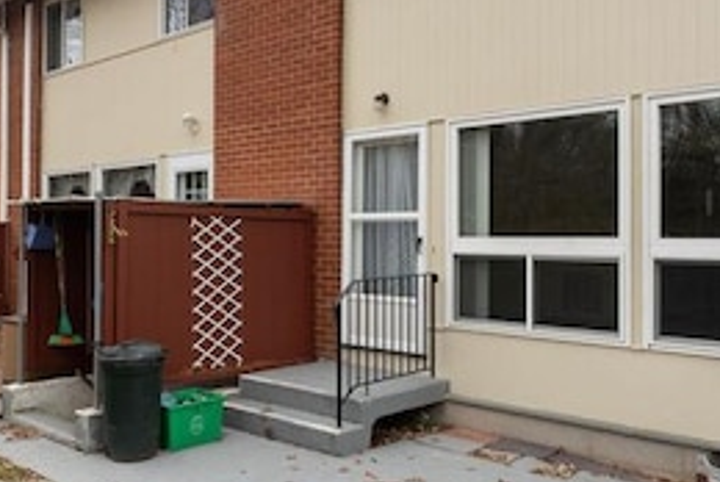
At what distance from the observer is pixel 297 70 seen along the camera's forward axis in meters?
8.44

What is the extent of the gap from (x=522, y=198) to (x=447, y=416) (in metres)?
2.00

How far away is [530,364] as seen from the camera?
22.6 ft

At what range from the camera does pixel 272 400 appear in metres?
7.20

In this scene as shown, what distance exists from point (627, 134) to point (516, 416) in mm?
2387

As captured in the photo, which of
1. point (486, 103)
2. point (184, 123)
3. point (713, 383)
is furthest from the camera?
point (184, 123)

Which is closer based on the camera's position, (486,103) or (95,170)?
(486,103)

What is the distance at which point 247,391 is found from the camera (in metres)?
7.35

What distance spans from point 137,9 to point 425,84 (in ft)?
16.0

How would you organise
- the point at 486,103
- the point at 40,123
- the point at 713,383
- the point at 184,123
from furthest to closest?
1. the point at 40,123
2. the point at 184,123
3. the point at 486,103
4. the point at 713,383

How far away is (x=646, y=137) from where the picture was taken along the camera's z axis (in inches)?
249

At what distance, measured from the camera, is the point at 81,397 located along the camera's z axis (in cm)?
758

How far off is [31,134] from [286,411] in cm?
752

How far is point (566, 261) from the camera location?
673 cm

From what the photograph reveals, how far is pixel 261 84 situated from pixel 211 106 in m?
0.88

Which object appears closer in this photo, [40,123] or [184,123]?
[184,123]

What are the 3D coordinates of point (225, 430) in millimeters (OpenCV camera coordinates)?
(-1214, 1682, 7065)

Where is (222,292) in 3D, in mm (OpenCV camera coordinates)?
(-1305, 478, 7438)

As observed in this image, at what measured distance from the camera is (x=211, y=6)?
9.51 meters

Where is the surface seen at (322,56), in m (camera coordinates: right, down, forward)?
(-0.42, -1.87, 8.20)

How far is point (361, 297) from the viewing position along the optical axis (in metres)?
7.95

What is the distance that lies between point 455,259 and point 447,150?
95 centimetres
